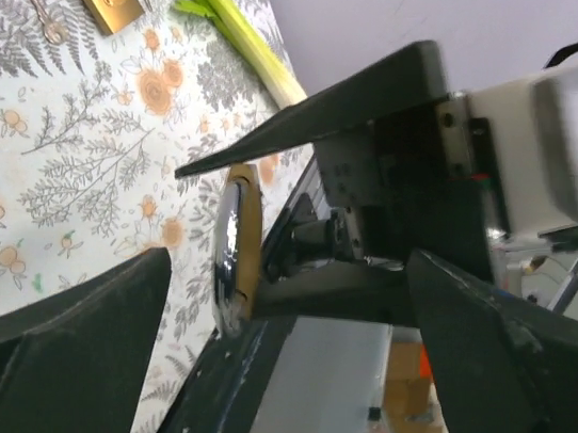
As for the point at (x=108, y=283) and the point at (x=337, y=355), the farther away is the point at (x=337, y=355).
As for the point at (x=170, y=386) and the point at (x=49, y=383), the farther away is the point at (x=170, y=386).
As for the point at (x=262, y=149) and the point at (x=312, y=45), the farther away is the point at (x=312, y=45).
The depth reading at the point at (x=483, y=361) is 0.09 metres.
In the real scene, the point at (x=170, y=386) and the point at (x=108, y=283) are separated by 0.32 metres, point to point.
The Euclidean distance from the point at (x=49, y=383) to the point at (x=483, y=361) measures 0.09 metres.
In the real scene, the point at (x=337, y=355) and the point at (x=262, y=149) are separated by 0.65 metres, point to point.
